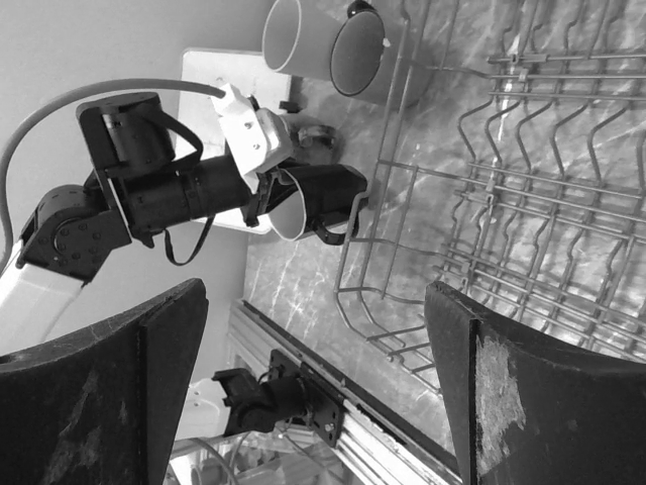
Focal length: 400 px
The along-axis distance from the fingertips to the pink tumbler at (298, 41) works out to thirty-seven centimetres.
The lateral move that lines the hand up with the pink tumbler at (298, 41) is three centimetres left.
